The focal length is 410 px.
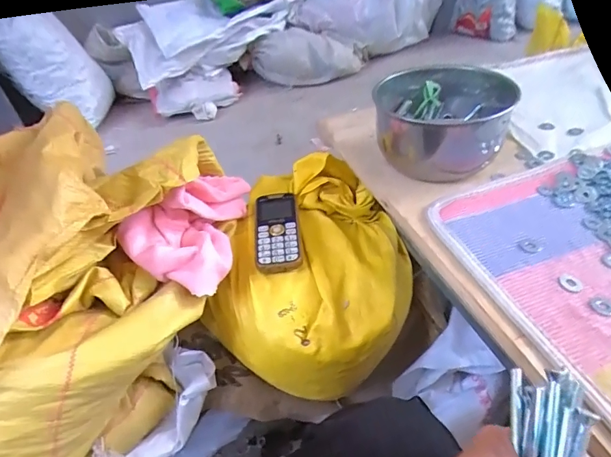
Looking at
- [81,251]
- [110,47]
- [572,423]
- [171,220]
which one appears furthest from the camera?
[110,47]

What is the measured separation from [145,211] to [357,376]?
1.079 ft

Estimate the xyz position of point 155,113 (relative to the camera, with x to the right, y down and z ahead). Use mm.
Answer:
(-673, -515, 1827)

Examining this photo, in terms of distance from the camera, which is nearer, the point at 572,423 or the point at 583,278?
the point at 572,423

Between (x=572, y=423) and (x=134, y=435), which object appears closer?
(x=572, y=423)

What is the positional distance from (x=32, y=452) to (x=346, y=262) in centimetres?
38.9

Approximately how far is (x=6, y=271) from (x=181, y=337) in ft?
0.761

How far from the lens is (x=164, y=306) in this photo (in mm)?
445

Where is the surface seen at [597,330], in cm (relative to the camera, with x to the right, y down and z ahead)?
(23.7, 8.3, 33.0)

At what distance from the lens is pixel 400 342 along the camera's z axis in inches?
22.98

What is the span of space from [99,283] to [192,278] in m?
0.102

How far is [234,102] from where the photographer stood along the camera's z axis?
2075 mm

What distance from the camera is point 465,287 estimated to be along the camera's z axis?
1.288 ft

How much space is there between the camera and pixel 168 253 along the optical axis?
18.35 inches

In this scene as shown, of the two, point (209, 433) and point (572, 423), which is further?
point (209, 433)

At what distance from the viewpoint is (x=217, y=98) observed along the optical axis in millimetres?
1988

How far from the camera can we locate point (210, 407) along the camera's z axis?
0.558 m

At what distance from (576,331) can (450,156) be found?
0.240 meters

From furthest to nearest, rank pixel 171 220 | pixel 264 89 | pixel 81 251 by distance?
pixel 264 89
pixel 171 220
pixel 81 251

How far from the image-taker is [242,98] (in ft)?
7.068

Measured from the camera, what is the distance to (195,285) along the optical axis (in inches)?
17.93

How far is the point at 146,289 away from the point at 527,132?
559 mm

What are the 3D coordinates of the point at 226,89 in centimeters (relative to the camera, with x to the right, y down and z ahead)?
(-39.5, -69.4, 203.4)
